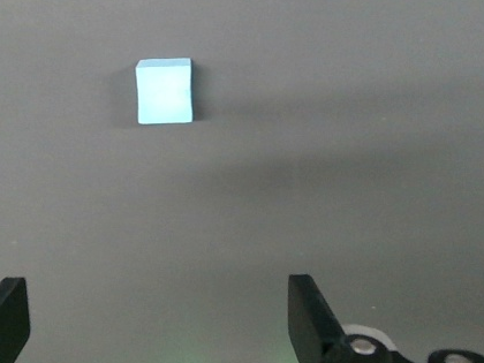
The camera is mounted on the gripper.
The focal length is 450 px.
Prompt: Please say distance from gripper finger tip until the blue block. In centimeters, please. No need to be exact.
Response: ~33 cm.

